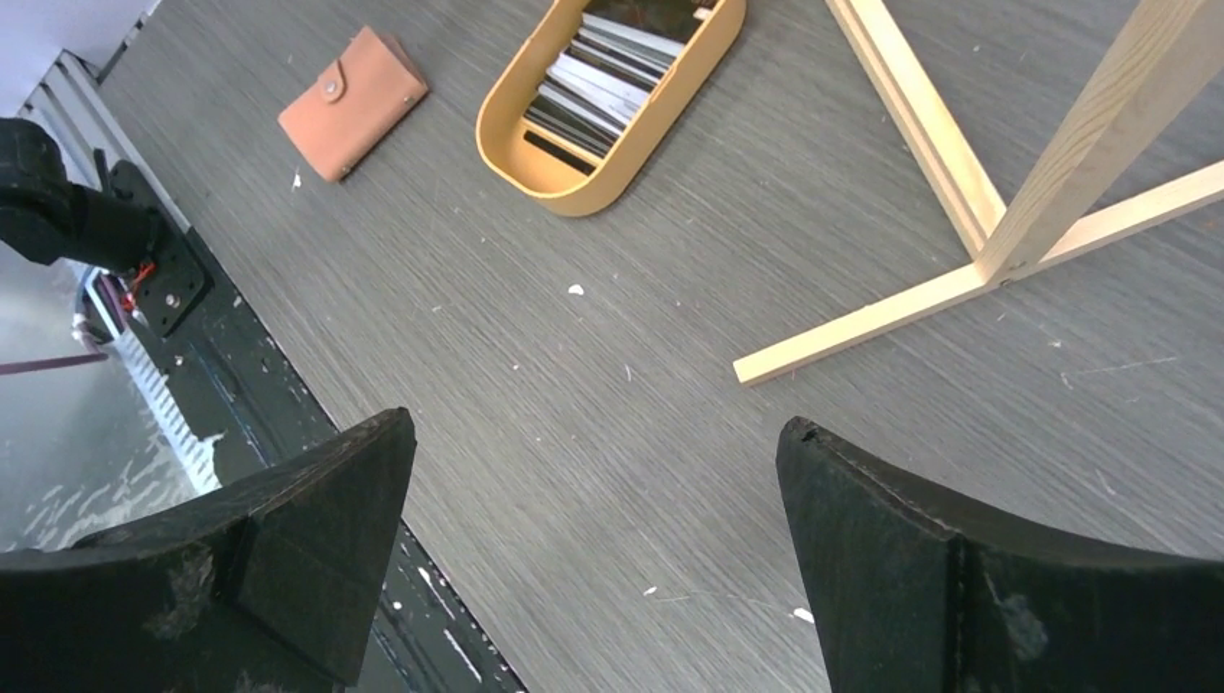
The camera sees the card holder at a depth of forty-seven centimetres.
